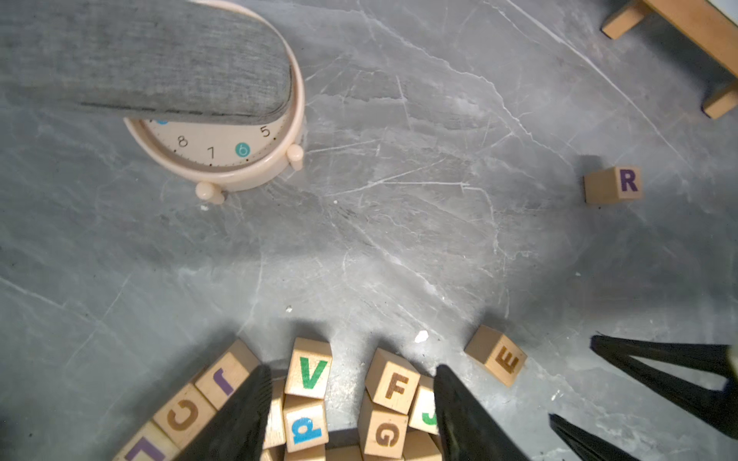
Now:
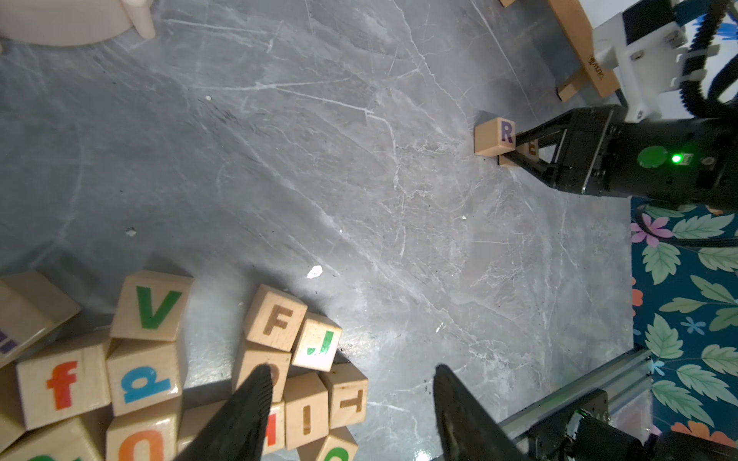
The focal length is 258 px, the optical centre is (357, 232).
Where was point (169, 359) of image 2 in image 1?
[320, 413]
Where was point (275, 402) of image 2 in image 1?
[396, 458]
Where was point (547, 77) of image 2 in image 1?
[685, 94]
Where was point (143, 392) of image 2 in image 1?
[305, 436]
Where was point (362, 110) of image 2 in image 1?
[458, 185]
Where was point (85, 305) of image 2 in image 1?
[263, 362]
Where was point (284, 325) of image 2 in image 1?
[401, 391]
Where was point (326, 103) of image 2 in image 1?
[424, 186]
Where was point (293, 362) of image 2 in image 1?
[410, 424]
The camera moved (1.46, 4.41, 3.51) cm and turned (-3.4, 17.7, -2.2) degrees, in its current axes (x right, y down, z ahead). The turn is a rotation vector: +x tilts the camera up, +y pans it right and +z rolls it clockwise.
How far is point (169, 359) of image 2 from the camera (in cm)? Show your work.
In image 1: (320, 413)
Lens distortion: small, but non-square pixels can throw off triangulation
Estimated depth ≈ 13.8 cm
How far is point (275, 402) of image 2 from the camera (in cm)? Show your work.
In image 1: (396, 458)
Lens distortion: small, but non-square pixels can throw off triangulation
Estimated depth ≈ 16.3 cm
